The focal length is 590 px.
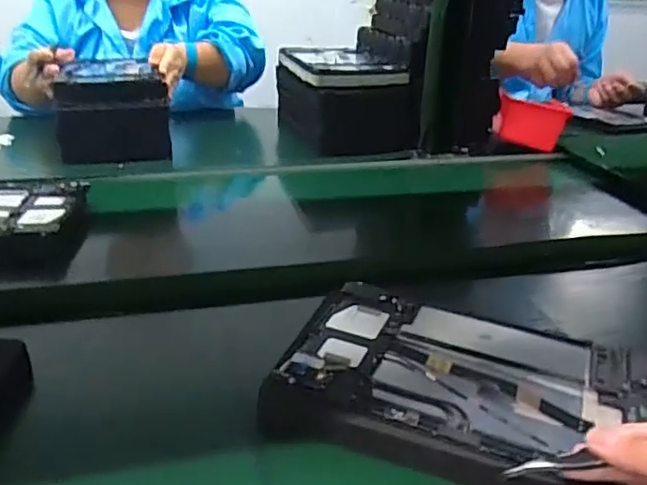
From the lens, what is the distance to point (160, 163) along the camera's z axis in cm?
91.7

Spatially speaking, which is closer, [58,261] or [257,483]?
[257,483]

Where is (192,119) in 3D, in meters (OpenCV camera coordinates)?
(-0.272, -0.255, 1.224)

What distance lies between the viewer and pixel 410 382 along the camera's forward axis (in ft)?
1.321

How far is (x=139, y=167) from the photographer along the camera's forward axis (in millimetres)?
900

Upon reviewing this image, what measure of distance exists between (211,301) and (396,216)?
460 millimetres

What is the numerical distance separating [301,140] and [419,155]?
201mm

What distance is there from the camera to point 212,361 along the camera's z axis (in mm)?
909

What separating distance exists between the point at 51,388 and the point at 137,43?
64.0cm

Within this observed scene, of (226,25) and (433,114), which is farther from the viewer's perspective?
(226,25)

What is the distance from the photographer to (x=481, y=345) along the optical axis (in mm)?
445

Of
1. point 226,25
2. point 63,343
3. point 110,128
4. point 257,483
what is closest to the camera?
point 257,483

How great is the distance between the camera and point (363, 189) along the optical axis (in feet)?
3.279

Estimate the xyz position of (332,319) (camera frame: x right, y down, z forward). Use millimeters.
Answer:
(7, 61, 468)

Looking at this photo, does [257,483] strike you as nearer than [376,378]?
Yes

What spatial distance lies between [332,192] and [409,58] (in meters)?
0.249

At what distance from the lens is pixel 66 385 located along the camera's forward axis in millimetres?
784

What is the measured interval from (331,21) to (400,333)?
2025 mm

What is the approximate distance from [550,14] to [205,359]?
1.116 m

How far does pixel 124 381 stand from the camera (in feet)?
2.751

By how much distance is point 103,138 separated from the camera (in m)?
0.862

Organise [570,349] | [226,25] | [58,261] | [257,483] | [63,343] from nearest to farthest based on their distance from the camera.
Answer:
[257,483]
[570,349]
[58,261]
[63,343]
[226,25]

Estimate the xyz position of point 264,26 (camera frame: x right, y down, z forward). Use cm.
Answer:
(-22.5, -82.4, 225.7)
